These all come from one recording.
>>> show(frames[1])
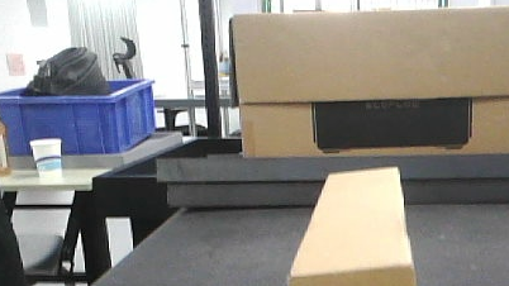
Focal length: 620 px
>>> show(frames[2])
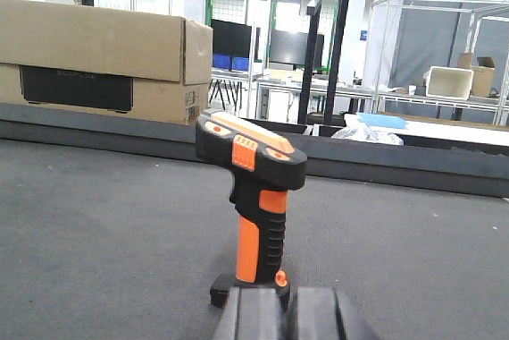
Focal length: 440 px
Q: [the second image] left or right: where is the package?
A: Left.
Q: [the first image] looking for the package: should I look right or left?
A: Right.
